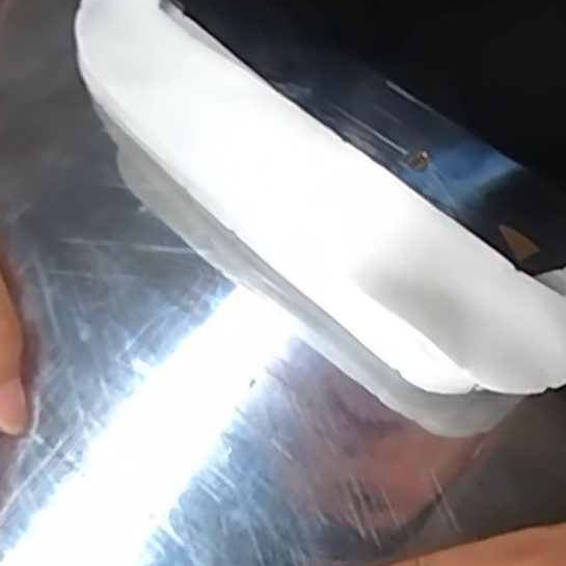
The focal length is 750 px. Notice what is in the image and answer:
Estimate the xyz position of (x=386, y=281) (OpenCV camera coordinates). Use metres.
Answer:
(0.031, 0.000, 0.225)

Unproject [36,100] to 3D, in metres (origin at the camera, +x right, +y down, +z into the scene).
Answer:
(-0.095, -0.070, 0.293)

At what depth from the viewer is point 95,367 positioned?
0.831 ft

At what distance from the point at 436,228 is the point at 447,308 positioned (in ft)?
0.086

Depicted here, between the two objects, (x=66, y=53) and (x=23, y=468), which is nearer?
(x=23, y=468)

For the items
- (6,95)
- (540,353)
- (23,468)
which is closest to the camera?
(540,353)

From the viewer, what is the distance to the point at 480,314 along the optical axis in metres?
0.221

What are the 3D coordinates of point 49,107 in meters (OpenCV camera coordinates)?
(-0.090, -0.067, 0.293)

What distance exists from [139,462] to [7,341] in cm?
5.8

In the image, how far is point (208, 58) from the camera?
256 mm

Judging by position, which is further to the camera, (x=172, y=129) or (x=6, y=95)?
(x=6, y=95)

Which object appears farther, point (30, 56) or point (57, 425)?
point (30, 56)

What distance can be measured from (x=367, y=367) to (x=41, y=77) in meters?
0.168

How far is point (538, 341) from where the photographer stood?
0.717 feet

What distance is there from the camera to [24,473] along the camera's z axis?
0.783ft

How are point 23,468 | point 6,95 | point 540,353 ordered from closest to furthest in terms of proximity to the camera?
point 540,353 → point 23,468 → point 6,95

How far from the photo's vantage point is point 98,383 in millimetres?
251

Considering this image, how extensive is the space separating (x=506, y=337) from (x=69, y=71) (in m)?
0.195

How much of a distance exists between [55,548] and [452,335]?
0.140 metres

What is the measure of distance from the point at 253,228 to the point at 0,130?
11.2 centimetres

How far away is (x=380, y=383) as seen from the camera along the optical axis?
270 millimetres

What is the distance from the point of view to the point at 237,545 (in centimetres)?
23.4

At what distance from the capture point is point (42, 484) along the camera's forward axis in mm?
238
